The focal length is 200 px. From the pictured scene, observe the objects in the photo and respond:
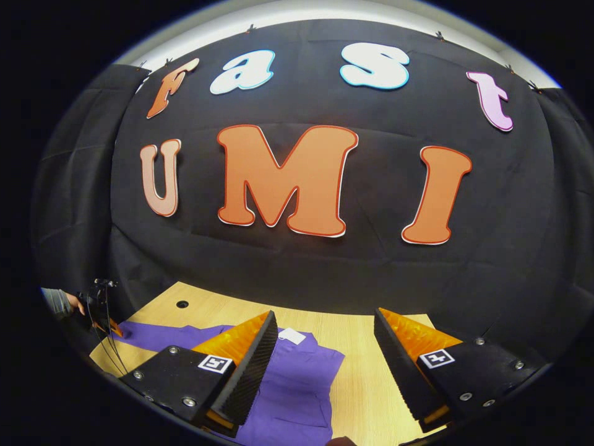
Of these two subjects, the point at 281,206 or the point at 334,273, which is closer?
the point at 281,206

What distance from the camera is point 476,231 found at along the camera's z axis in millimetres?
413

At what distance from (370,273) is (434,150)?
1.407 ft

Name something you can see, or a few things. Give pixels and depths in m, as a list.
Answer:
- small white tag [292,336]: 0.533 m

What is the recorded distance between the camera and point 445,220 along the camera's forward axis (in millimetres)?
425

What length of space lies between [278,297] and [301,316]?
0.117 metres

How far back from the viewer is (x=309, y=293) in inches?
24.82

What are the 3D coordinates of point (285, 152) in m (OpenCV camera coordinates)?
(-0.030, -0.188, 0.440)

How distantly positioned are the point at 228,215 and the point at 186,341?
1.529 ft

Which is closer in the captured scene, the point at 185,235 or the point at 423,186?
the point at 423,186

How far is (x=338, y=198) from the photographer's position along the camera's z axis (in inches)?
17.99

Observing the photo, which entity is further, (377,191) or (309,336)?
(309,336)

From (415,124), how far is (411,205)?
0.234 metres

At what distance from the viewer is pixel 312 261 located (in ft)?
1.825

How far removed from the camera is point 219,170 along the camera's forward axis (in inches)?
19.50

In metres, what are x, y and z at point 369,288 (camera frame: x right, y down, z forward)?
(0.229, 0.240, 0.573)

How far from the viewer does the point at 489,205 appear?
0.371 metres

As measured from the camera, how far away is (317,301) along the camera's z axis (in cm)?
64.5
